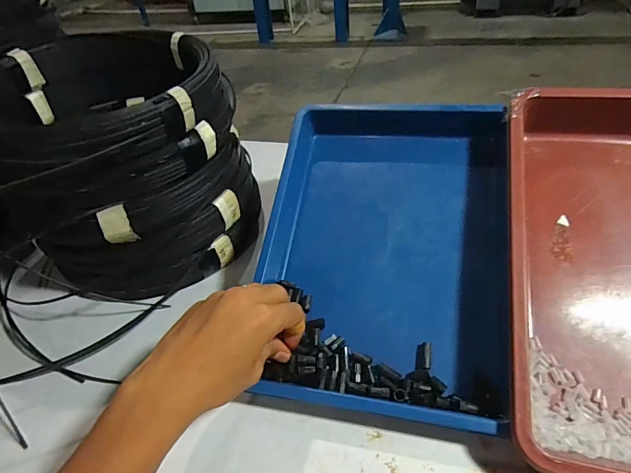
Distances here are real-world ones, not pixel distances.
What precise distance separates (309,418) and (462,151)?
0.315 m

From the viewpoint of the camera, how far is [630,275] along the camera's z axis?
0.361 m

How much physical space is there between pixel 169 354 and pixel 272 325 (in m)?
0.072

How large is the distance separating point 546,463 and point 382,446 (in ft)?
0.382

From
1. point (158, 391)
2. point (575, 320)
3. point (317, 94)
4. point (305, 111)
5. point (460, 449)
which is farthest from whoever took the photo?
point (317, 94)

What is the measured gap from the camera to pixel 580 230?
0.385m

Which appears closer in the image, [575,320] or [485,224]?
[575,320]

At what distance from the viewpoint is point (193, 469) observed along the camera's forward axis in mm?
329

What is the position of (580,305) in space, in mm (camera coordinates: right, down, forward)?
(236, 61, 354)

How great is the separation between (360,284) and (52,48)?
46.3 cm

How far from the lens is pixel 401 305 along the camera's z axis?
0.387m

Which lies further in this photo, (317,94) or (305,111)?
(317,94)

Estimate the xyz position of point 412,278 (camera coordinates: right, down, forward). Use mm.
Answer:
(96, 41, 397)

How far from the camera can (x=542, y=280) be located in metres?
0.368

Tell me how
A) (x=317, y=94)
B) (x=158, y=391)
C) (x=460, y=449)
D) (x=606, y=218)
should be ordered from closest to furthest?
(x=158, y=391) → (x=460, y=449) → (x=606, y=218) → (x=317, y=94)

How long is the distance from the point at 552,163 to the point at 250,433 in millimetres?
397

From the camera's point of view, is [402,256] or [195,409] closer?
[195,409]

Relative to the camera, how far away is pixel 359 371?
361 mm

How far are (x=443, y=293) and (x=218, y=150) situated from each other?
0.918 feet

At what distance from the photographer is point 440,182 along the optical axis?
433 mm

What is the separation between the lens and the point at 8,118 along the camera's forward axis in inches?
18.19

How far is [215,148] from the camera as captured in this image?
0.439 meters

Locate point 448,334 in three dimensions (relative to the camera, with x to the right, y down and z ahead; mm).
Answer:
(121, 90, 367)
